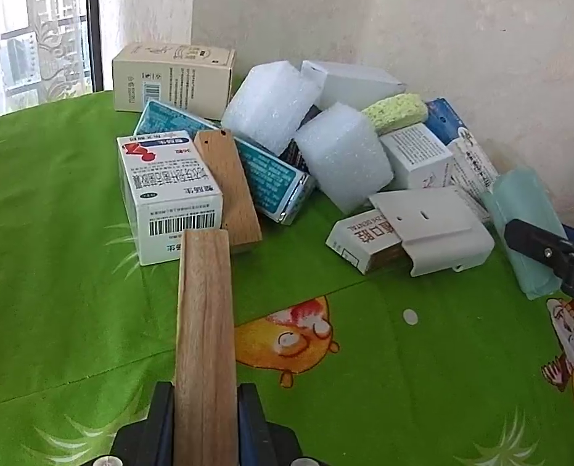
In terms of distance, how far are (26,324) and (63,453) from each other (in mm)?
64

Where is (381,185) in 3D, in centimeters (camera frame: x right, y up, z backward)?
(6.0, 3.1, -23.4)

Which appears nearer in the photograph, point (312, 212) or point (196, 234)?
point (196, 234)

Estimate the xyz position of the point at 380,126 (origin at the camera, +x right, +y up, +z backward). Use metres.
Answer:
(0.065, 0.072, -0.245)

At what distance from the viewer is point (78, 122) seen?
266mm

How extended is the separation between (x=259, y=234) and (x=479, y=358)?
0.461 ft

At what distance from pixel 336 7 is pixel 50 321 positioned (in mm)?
440

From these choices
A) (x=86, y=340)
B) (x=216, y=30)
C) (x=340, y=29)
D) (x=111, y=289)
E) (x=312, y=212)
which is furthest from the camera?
(x=340, y=29)

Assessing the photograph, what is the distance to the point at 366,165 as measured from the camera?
21.6 cm

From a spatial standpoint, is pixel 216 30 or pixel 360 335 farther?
pixel 216 30

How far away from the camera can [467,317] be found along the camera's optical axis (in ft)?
0.679

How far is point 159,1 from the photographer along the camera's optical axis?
38.1 cm

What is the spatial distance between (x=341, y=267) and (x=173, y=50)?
21.9 centimetres

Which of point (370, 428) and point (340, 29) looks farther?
point (340, 29)

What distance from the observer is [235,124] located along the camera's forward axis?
0.722 feet

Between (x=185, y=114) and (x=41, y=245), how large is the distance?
12.0cm

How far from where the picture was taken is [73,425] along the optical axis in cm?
11.2

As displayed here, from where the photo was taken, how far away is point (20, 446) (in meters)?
0.098

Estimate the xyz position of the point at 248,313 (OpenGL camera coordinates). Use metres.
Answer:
(-0.018, -0.037, -0.172)

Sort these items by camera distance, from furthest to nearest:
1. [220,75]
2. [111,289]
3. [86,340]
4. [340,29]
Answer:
[340,29], [220,75], [111,289], [86,340]

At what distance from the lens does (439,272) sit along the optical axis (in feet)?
0.749

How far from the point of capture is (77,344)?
0.137 metres

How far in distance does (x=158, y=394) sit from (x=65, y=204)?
0.501 ft
